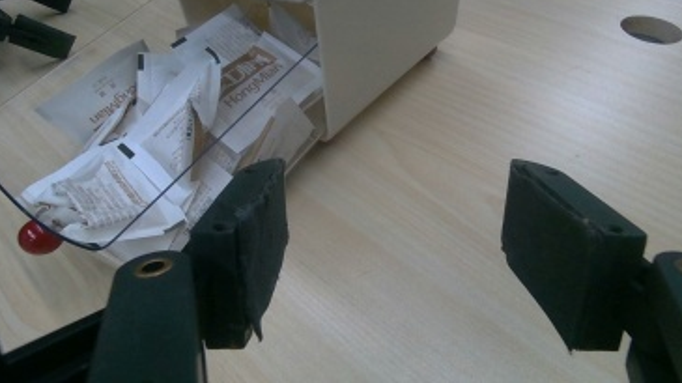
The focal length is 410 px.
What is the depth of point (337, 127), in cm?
24.4
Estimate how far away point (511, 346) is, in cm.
17.8
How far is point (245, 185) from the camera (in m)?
0.085
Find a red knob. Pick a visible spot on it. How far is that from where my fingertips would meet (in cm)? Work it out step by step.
Where the fingertips would meet: pixel (390, 182), depth ~ 11.2 cm
Red knob: pixel (38, 241), depth ~ 18.2 cm
Forward = object depth - fingertip depth = 18.2 - 11.2 = 7.0 cm
Right of the fingertips ~ -15.3 cm
Down from the fingertips ~ 3.1 cm
Straight-line distance = sqrt(forward**2 + right**2 + down**2) = sqrt(7.0**2 + (-15.3)**2 + 3.1**2) = 17.1 cm
